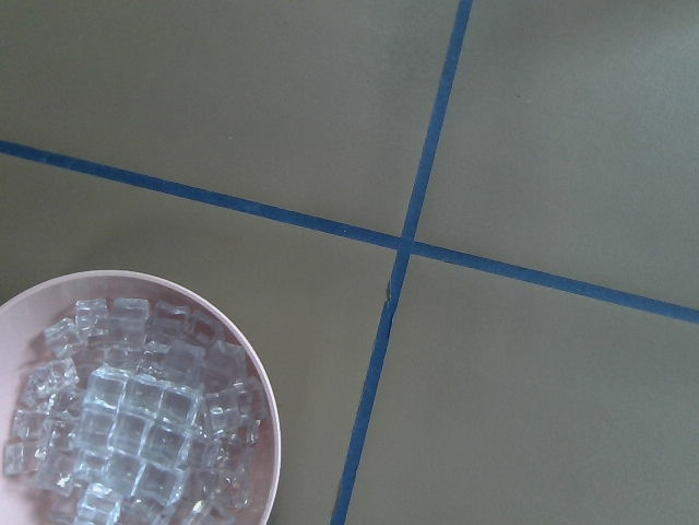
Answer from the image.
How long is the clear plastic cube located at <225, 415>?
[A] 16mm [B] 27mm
[B]
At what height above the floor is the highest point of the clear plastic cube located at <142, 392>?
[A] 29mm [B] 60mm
[B]
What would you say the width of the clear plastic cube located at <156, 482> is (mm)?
28mm
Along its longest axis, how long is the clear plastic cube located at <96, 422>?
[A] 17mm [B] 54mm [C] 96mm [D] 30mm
[D]
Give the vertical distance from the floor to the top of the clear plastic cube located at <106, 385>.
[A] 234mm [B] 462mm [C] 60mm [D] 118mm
[C]
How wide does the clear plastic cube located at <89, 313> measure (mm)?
20mm
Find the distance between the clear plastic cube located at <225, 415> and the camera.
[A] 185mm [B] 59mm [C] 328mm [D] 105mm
[C]
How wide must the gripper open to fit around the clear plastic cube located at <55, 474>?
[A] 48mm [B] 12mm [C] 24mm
[C]
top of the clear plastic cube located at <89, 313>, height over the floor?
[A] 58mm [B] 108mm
[A]
